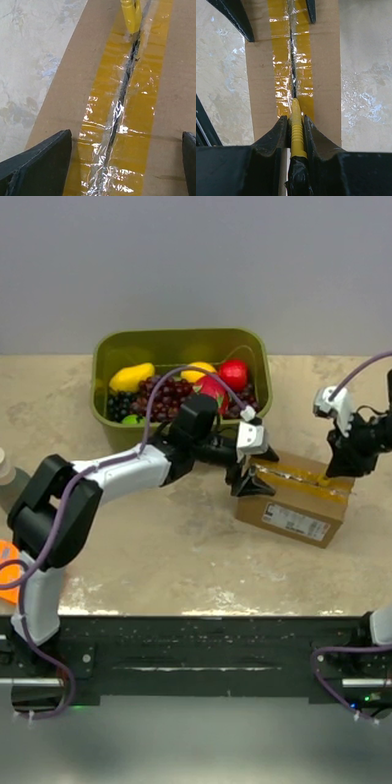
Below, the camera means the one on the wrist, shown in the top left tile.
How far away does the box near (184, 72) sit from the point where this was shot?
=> 16.6 centimeters
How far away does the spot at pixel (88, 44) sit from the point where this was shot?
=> 19.6 centimeters
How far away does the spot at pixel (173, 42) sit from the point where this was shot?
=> 18.0 centimeters
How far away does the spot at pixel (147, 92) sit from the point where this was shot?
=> 16.3 centimeters
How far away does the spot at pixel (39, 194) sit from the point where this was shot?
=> 10.4 centimeters
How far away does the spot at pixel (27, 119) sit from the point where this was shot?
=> 34.0 centimeters
